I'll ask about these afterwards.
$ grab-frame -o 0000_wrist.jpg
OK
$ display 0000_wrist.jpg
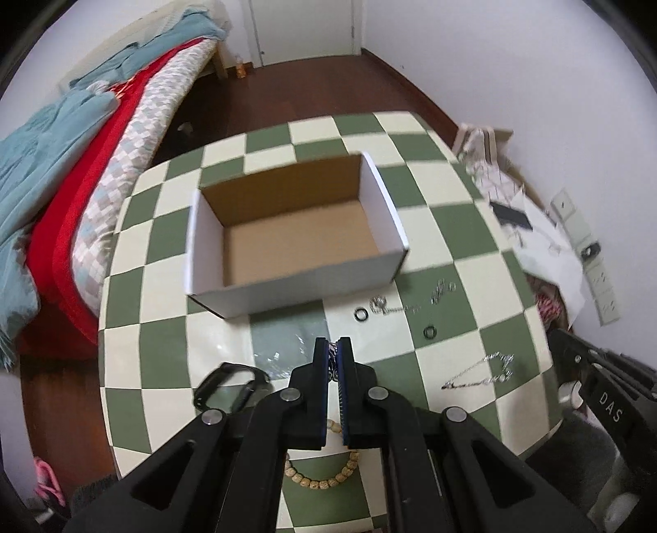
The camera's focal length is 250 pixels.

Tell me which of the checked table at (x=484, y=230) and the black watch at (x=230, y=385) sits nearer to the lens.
the black watch
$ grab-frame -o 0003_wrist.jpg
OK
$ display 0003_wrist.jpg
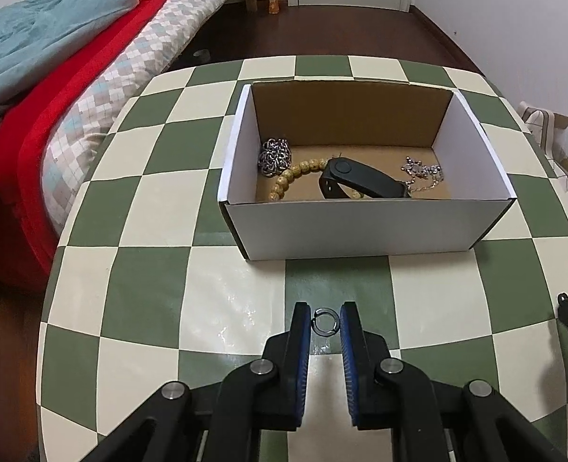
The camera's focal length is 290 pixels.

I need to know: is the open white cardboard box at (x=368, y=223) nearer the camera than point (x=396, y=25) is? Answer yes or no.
yes
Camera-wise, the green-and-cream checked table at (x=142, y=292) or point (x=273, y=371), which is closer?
point (x=273, y=371)
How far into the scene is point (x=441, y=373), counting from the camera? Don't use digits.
one hundred fifty-two millimetres
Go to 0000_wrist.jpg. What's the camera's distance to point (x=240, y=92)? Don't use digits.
one thousand two hundred sixty-one millimetres
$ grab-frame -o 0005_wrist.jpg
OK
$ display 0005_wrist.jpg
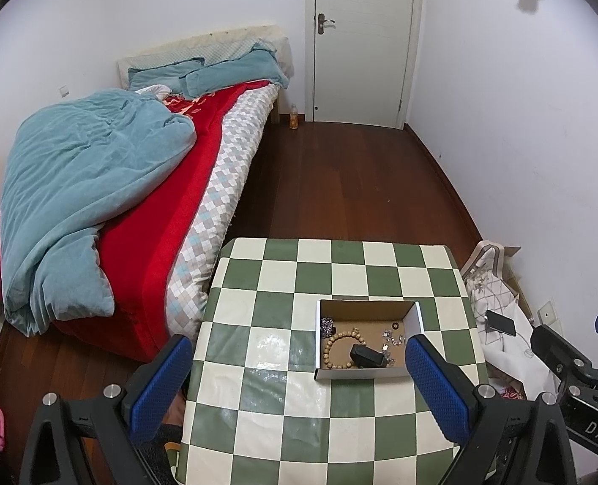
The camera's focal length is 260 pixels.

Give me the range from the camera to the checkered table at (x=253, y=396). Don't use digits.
three hundred sixty-one millimetres
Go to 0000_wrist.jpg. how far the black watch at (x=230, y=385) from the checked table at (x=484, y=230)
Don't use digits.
three hundred thirty-six millimetres
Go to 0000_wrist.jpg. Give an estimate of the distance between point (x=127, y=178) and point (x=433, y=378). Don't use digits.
six hundred twenty millimetres
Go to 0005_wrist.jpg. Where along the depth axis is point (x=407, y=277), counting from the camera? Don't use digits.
five hundred twenty-three millimetres
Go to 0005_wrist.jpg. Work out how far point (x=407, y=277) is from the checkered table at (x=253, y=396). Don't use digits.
three hundred eighty-nine millimetres
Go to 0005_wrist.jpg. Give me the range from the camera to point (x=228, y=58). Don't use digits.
one thousand six hundred fourteen millimetres
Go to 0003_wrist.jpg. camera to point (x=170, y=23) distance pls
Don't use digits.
five hundred twenty-eight millimetres
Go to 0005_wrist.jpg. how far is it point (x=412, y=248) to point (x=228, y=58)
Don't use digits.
one thousand nine hundred seventy-four millimetres
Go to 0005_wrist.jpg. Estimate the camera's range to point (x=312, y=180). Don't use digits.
one thousand five hundred fifteen millimetres
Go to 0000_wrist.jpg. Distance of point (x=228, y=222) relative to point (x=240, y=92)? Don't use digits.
one thousand six hundred eleven millimetres
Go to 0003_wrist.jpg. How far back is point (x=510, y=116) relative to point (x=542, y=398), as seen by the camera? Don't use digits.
one hundred fifty-five millimetres
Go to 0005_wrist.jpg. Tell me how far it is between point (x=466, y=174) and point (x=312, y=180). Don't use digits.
nine hundred twenty-eight millimetres
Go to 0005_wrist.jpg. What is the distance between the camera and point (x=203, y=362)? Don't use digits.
three hundred ninety-six millimetres
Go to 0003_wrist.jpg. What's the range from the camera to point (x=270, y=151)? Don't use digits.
two hundred forty-four millimetres
